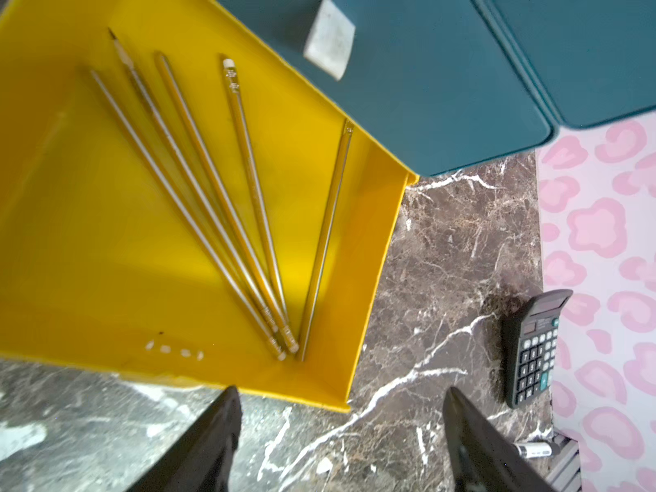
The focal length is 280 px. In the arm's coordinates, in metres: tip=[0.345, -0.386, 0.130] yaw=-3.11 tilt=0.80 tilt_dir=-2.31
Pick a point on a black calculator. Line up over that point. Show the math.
Black calculator: at (529, 333)
Going straight down, the gripper lands at: (243, 336)
Offset right in the image ≈ 0.351 m
Offset up in the image ≈ -0.037 m
Image right, in the arm's axes = (cos(yaw), sin(yaw)) = (cos(-3.11), sin(-3.11)) = (-1.000, -0.032)
Image up, in the arm's axes = (-sin(yaw), cos(yaw)) = (0.032, -1.000)
Move = offset right * image right + offset up * image up = 0.351 * (-1.000, -0.032) + (-0.037) * (0.032, -1.000) = (-0.352, 0.026) m
Goal = tip + move = (0.345, -0.386) + (-0.352, 0.026) = (-0.007, -0.360) m
Distance to move = sqrt((-0.352)^2 + 0.026^2) = 0.353 m
Already lined up (within 0.02 m)? 0.353 >= 0.02, so no
